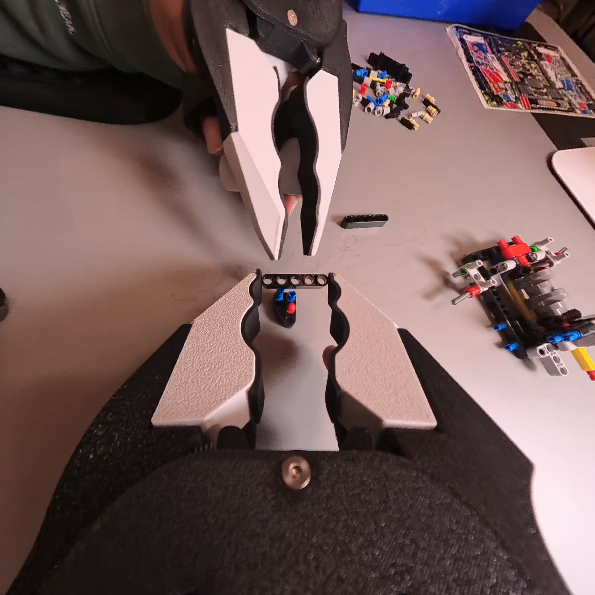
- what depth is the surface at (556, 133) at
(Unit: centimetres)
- 30.2 centimetres
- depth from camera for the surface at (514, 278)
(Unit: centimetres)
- 19.6 centimetres
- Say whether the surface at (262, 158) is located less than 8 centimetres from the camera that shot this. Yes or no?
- no
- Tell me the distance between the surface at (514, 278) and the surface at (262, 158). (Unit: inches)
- 8.2 inches
